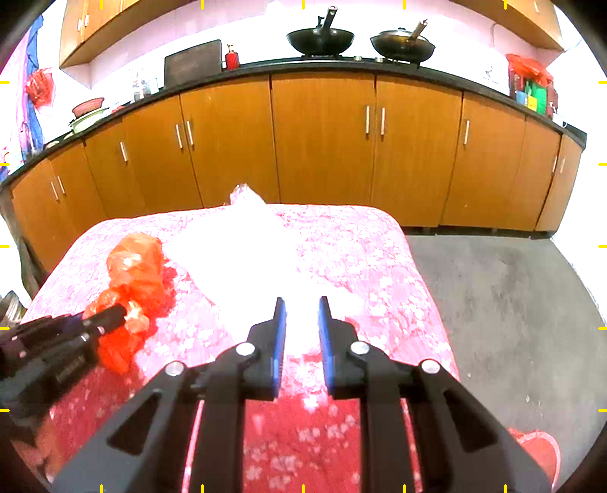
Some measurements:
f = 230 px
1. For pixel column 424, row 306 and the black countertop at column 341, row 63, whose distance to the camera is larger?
The black countertop at column 341, row 63.
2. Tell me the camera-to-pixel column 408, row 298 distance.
183 mm.
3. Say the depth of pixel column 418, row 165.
831 mm.
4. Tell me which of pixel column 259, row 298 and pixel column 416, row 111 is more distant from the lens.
Pixel column 416, row 111.
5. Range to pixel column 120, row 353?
129 mm.
